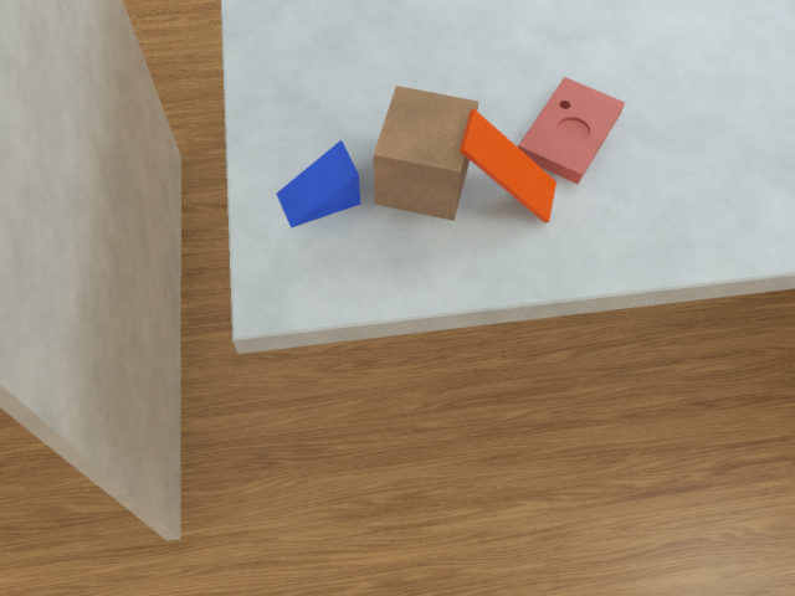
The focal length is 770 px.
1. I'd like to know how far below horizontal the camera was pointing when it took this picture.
61 degrees
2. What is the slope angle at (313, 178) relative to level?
34 degrees
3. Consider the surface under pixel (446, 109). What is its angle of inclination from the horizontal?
0 degrees
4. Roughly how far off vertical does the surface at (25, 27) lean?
0 degrees
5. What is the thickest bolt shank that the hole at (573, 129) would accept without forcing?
3 centimeters
